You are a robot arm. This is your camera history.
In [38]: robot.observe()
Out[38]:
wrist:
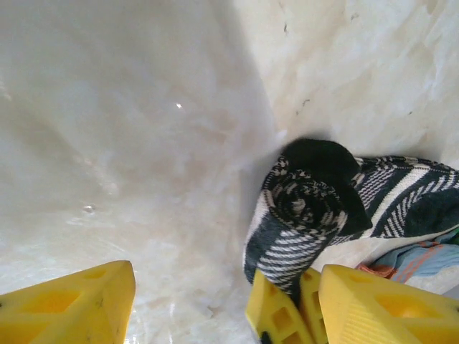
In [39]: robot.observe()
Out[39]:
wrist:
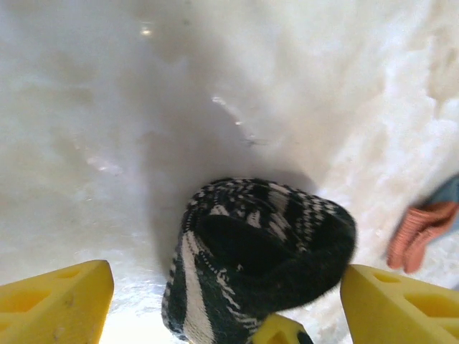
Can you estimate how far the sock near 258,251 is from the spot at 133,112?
I'd say 2.4 inches.
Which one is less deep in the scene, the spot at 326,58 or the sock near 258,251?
The sock near 258,251, I think.
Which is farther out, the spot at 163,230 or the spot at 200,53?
My answer is the spot at 163,230.
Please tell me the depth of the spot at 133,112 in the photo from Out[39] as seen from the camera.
Approximately 3.7 inches.
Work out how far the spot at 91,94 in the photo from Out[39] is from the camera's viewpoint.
3.3 inches or so.
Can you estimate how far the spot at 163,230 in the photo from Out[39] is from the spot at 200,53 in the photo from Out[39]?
3.1 inches or so.
